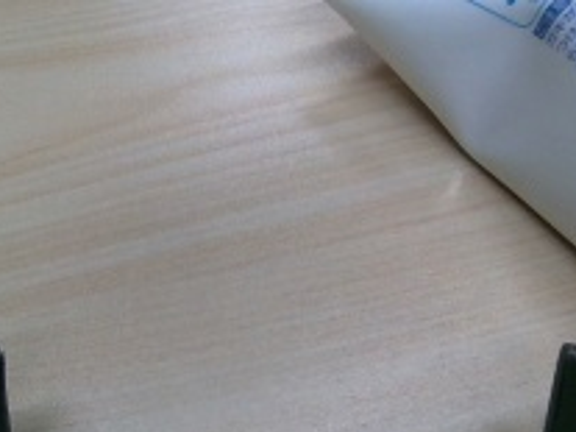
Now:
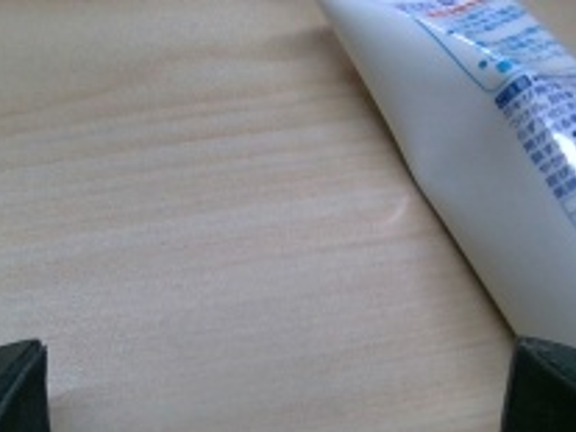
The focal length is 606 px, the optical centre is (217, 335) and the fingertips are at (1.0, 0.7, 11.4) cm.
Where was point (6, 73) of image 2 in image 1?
[36, 118]
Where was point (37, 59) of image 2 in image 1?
[64, 102]
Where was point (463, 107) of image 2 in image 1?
[497, 48]
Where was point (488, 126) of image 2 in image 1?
[531, 60]
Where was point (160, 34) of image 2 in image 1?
[181, 67]
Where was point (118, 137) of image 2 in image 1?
[145, 156]
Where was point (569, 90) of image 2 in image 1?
out of view
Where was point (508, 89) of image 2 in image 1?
[545, 15]
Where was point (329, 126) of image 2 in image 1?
[364, 118]
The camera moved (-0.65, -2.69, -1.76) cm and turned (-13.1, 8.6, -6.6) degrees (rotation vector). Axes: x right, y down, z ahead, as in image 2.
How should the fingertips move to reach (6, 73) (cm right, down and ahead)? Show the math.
Match in image 1: (36, 118)
Lens distortion: small
Without the rotation = (36, 118) rotated by (13.1, -8.6, 6.6) degrees = (-59, -106)
Disparity in y = -106 - 73 = -179 px
Pixels from centre = -106 - 335 = -441 px
Depth = (focal length · move down - pixels from centre · move ahead) / disparity = (606 · (-2.69) - (-441) · (-1.76)) / (-179) = (-1630.14 - 776.16) / (-179) = -2406.3 / (-179) = 13.4 cm
Right of the camera = (x - centre x) · depth / focal length = (6 - 217) · 13.4 / 606 = -4.7 cm
Down from the camera = (y - centre y) · depth / focal length = (73 - 335) · 13.4 / 606 = -5.8 cm
Offset = (right, down, depth) - fingertips = (-4.7, -5.8, 13.4) - (1.0, 0.7, 11.4) = (-5.7, -6.5, 2.0) cm
If I closed now, would that point be between the fingertips? no
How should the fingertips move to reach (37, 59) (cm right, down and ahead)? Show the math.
Match in image 1: (64, 102)
Lens distortion: small
Without the rotation = (64, 102) rotated by (13.1, -8.6, 6.6) degrees = (-23, -120)
Disparity in y = -120 - 59 = -179 px
Pixels from centre = -120 - 335 = -455 px
Depth = (focal length · move down - pixels from centre · move ahead) / disparity = (606 · (-2.69) - (-455) · (-1.76)) / (-179) = (-1630.14 - 800.8) / (-179) = -2430.94 / (-179) = 13.6 cm
Right of the camera = (x - centre x) · depth / focal length = (37 - 217) · 13.6 / 606 = -4.0 cm
Down from the camera = (y - centre y) · depth / focal length = (59 - 335) · 13.6 / 606 = -6.2 cm
Offset = (right, down, depth) - fingertips = (-4.0, -6.2, 13.6) - (1.0, 0.7, 11.4) = (-5.0, -6.9, 2.2) cm
If I closed now, would that point be between the fingertips? no
